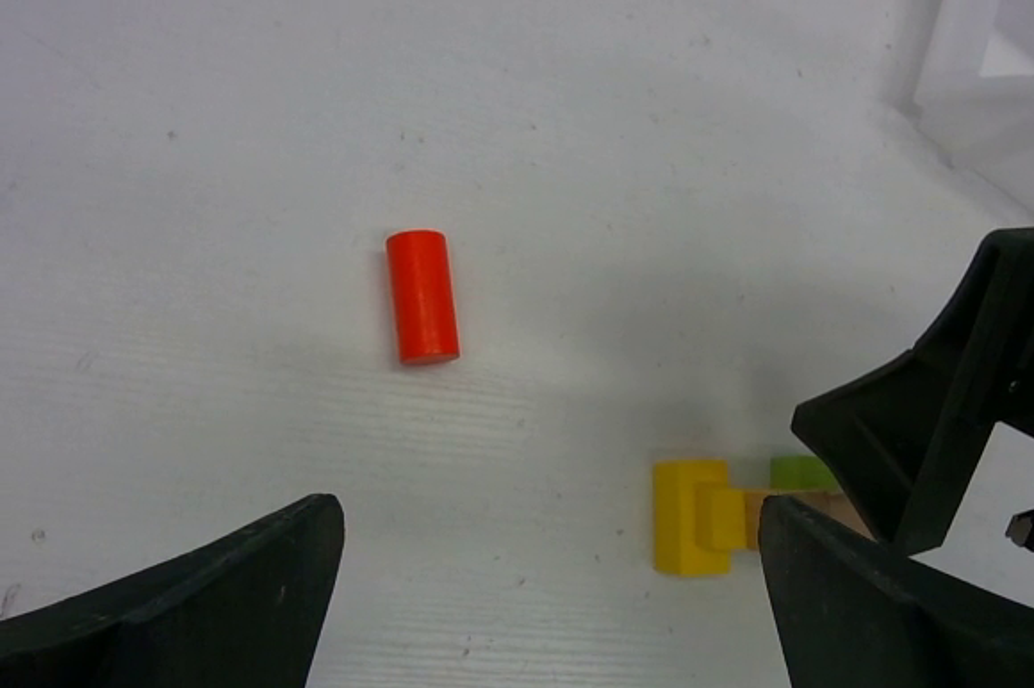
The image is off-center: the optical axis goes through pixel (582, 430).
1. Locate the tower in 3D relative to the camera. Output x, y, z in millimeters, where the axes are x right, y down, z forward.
(48, 38, 302)
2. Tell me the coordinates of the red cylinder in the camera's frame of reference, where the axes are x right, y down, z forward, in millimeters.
(-62, -52, 270)
